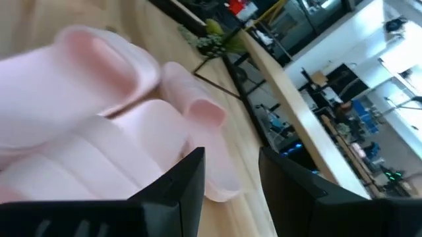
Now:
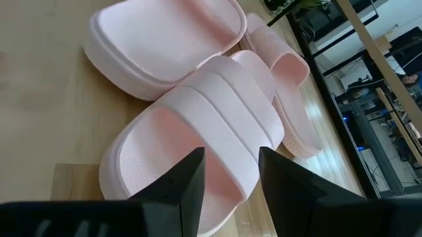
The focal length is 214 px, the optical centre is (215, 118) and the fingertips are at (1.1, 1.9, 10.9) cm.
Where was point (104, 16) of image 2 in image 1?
out of view
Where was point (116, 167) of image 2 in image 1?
out of view
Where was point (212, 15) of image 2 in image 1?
[121, 67]
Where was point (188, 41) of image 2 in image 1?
[80, 97]
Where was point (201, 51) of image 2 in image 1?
[93, 107]
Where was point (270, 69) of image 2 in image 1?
[183, 115]
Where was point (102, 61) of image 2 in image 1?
out of view
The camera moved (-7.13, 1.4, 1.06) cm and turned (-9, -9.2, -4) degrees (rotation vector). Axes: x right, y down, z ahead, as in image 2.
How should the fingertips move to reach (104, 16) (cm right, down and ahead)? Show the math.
In image 1: out of view, so can't triangulate
Estimated depth ~ 14.7 cm
Right of the camera = (x - centre x) * depth / focal length = (104 - 215) * 14.7 / 214 = -7.6 cm
Down from the camera = (y - centre y) * depth / focal length = (16 - 118) * 14.7 / 214 = -7.0 cm
From the fingertips = (right, down, depth) - fingertips = (-7.6, -7.0, 14.7) - (1.1, 1.9, 10.9) = (-8.7, -8.9, 3.8) cm
Between the fingers? no
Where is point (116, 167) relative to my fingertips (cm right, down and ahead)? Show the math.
In image 1: out of view, so can't triangulate
Estimated depth ~ 11.3 cm
Right of the camera = (x - centre x) * depth / focal length = (116 - 215) * 11.3 / 214 = -5.2 cm
Down from the camera = (y - centre y) * depth / focal length = (167 - 118) * 11.3 / 214 = 2.6 cm
From the fingertips = (right, down, depth) - fingertips = (-5.2, 2.6, 11.3) - (1.1, 1.9, 10.9) = (-6.3, 0.7, 0.4) cm
Between the fingers? no
